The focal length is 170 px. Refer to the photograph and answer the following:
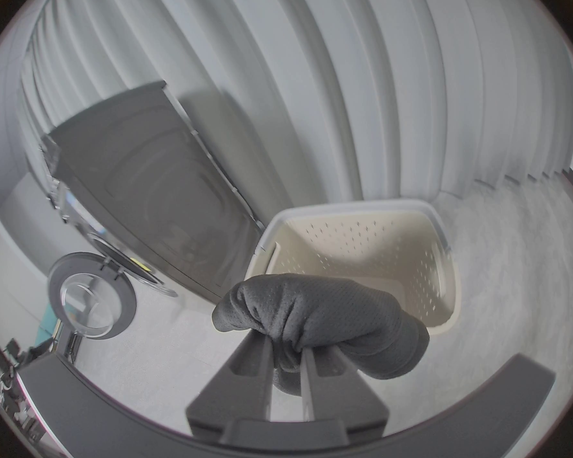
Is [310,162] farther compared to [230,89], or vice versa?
[310,162]

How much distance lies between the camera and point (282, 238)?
0.45 metres

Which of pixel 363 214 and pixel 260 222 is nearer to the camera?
pixel 363 214

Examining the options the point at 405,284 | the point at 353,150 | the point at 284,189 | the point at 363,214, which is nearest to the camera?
the point at 363,214

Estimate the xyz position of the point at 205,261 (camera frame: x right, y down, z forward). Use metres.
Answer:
(-0.233, 0.095, 0.452)

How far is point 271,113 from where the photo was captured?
1.660 ft

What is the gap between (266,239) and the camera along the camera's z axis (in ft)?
1.35

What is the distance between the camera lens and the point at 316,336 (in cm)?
6.9

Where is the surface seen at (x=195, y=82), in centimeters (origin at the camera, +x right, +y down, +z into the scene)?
(-32.4, -52.3, 42.7)

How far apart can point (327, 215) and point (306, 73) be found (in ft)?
1.37

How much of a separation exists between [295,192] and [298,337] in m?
0.67

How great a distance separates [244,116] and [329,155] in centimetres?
32.6

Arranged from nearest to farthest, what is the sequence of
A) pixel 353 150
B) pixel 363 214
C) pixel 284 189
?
pixel 363 214 → pixel 353 150 → pixel 284 189

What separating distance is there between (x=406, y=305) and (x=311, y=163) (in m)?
0.63

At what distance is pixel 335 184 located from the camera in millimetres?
664

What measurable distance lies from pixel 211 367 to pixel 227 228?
23.89 inches

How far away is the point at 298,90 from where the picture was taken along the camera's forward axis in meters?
0.43

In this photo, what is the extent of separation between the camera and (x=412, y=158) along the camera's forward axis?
53.4 cm

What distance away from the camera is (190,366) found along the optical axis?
1.879 ft

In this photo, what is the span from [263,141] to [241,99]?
0.525 feet

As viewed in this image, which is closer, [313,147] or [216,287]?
[216,287]

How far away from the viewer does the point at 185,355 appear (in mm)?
624

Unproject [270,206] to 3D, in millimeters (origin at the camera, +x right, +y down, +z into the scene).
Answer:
(-77, -109, 813)
